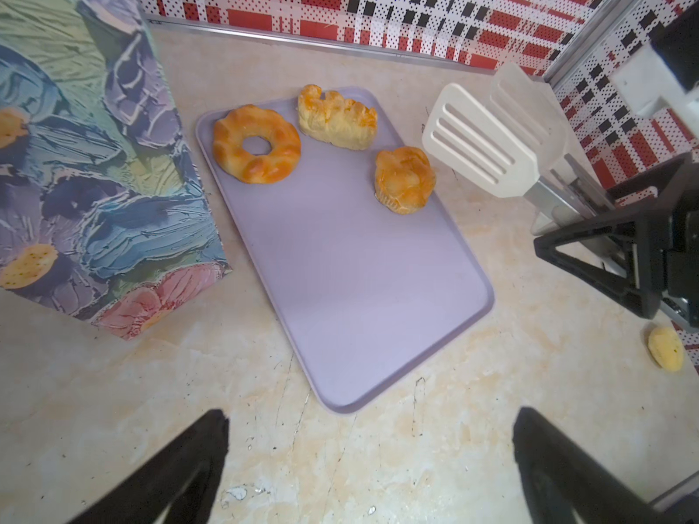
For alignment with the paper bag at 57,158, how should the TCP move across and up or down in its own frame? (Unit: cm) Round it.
left: 14 / up: 7
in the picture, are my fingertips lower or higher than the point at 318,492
Higher
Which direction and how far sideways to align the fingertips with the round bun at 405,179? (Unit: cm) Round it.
right: 5
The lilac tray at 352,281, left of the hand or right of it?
left
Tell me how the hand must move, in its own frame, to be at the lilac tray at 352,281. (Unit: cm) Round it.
left: 2 / down: 10 / forward: 25
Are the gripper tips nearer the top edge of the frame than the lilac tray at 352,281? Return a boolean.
False
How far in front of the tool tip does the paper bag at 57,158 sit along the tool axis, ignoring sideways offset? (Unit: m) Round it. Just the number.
0.08
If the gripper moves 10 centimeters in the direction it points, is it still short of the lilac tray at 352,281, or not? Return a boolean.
True
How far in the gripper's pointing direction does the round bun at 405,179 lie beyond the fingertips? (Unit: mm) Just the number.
318
